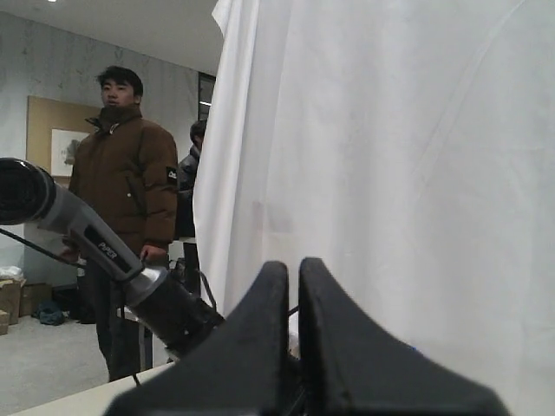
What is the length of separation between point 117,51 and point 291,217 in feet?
13.765

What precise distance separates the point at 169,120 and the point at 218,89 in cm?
403.3

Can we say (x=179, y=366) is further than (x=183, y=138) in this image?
No

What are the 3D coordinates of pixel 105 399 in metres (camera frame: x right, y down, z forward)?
(-0.303, 0.372, 0.766)

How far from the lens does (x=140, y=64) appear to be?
4.608 metres

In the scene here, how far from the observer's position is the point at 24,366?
2586 millimetres

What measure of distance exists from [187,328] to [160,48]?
176.59 inches

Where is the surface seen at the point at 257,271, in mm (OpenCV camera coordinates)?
(-42, 183, 949)

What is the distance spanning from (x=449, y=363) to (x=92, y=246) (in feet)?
1.934

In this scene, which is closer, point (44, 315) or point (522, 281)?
point (522, 281)

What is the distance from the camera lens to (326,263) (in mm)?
849

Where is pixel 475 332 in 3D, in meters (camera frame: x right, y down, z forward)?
(0.318, 0.228, 0.688)

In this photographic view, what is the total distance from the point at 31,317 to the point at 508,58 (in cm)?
397.0

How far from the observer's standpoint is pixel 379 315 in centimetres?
78.1

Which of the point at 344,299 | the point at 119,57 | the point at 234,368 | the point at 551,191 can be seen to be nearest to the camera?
the point at 234,368

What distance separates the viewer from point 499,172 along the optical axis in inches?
26.46

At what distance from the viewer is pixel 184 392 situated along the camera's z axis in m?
0.056

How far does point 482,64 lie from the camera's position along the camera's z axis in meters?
0.691

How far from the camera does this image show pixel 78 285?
3.738 m

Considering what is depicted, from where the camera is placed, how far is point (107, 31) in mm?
4148

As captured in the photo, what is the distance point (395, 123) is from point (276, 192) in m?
0.290

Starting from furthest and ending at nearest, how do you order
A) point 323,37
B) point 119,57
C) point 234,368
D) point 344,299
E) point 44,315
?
1. point 119,57
2. point 44,315
3. point 323,37
4. point 344,299
5. point 234,368

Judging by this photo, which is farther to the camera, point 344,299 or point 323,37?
point 323,37
